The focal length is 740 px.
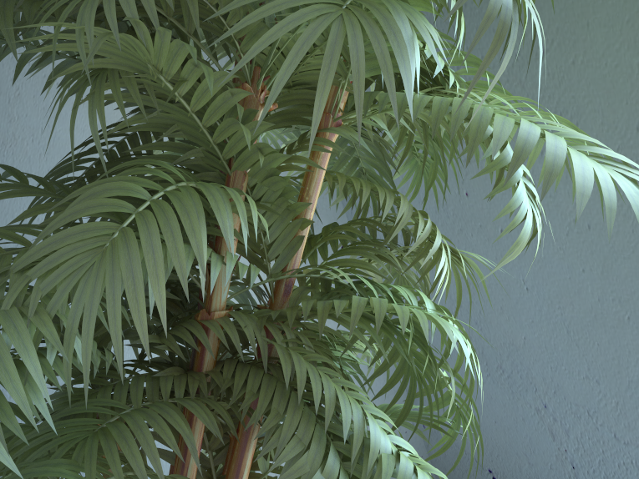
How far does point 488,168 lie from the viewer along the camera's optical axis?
0.72 meters

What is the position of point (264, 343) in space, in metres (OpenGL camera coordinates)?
(-0.06, -0.12, -0.83)

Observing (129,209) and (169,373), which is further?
(169,373)

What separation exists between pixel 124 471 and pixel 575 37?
1.17 metres

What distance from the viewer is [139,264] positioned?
61 cm

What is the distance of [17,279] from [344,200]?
176 centimetres

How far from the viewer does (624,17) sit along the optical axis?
4.44 feet

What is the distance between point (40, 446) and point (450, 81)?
0.61 m

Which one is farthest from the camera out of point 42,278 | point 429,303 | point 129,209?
point 429,303

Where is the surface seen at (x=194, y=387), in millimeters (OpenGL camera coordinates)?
(-137, -163, -815)

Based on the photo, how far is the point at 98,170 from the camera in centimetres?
95

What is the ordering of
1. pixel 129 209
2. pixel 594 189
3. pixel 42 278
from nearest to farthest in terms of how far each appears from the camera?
pixel 42 278 → pixel 129 209 → pixel 594 189

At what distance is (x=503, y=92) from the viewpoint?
1126mm

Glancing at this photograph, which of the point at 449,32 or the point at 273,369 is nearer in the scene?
the point at 273,369

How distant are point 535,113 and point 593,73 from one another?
51 centimetres

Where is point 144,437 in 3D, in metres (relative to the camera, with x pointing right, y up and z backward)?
(-0.16, -0.18, -0.69)

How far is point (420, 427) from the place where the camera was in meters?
2.66

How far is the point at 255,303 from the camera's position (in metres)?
1.20

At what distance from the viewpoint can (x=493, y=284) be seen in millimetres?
1983

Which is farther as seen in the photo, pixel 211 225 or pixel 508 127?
pixel 211 225

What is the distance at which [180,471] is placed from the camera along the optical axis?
0.86 meters

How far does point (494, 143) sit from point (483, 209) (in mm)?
1308

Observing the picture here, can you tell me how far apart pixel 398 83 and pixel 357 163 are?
17 cm
